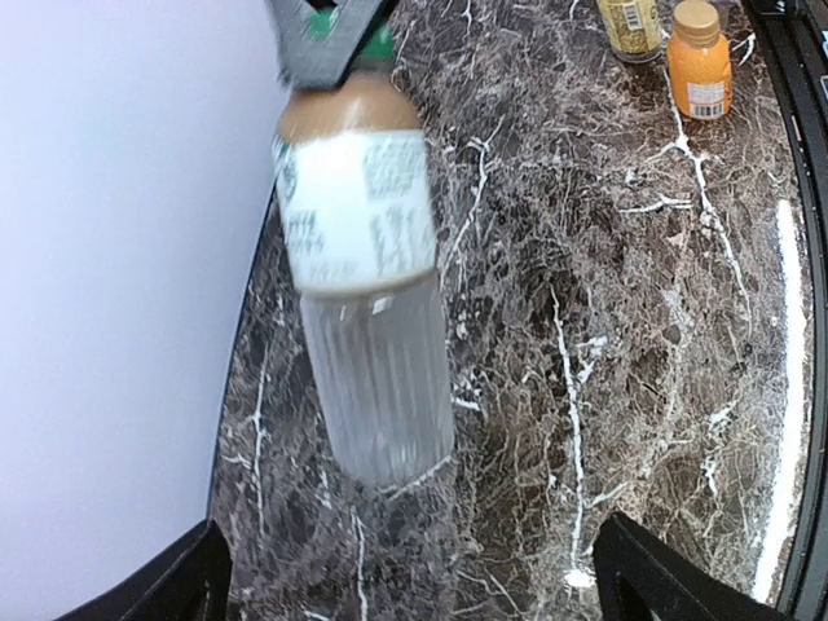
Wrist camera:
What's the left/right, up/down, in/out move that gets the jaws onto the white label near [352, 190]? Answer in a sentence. The three-part move needed to put the fingertips on the white label near [352, 190] is 1.8 cm left, 6.8 cm up and 6.5 cm forward.
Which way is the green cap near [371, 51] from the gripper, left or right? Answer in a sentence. Relative to the gripper, the green cap near [371, 51] is on the left.
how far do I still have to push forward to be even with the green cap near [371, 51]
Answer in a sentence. Ignoring sideways offset, the green cap near [371, 51] is ahead of the fingertips along the approach axis by 7.8 cm.
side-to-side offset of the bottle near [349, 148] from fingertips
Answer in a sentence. The lateral move that lines the hand up with the bottle near [349, 148] is 1.8 cm left.
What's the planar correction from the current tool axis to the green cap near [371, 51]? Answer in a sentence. To center the green cap near [371, 51] on the tool axis, the gripper moves 1.3 cm left and 11.1 cm up.
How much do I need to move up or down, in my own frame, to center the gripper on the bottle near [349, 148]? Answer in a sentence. In the wrist view, the vertical jog that puts the tool tip in line with the bottle near [349, 148] is 8.1 cm up.
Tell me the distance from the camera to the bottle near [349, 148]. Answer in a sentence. The range from the camera to the bottle near [349, 148] is 12.0 cm.
